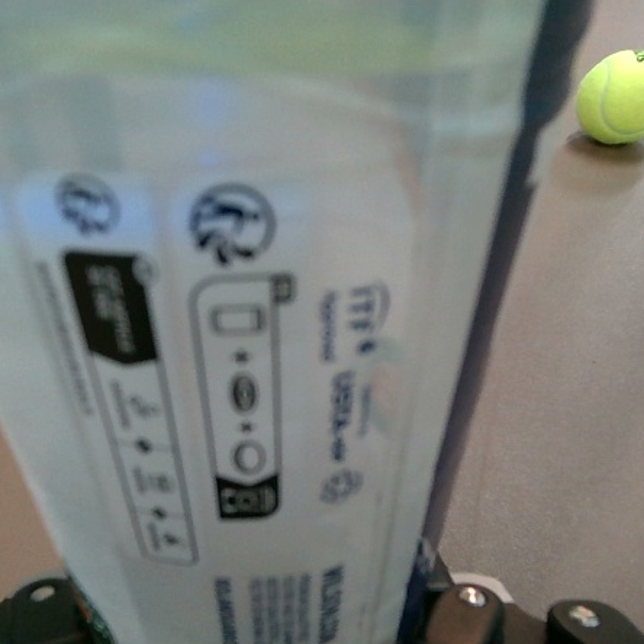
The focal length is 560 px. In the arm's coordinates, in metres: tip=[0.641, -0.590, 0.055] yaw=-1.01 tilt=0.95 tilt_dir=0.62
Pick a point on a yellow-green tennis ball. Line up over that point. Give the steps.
Yellow-green tennis ball: pixel (627, 95)
Spot straight below the gripper: (291, 635)
Offset right in the picture ~ 0.245 m
Offset up in the picture ~ 0.332 m
Picture right, in the arm's axes = (cos(yaw), sin(yaw)) = (cos(-1.01), sin(-1.01)) = (0.532, -0.847)
Picture up, in the arm's axes = (-sin(yaw), cos(yaw)) = (0.847, 0.532)
Move = offset right * picture right + offset up * picture up = 0.245 * (0.532, -0.847) + 0.332 * (0.847, 0.532) = (0.412, -0.031) m
Target = tip + move = (0.641, -0.590) + (0.412, -0.031) = (1.053, -0.621) m
Distance to move = sqrt(0.412**2 + (-0.031)**2) = 0.413 m
Lined up before moving (within 0.02 m)? 0.413 >= 0.02, so no
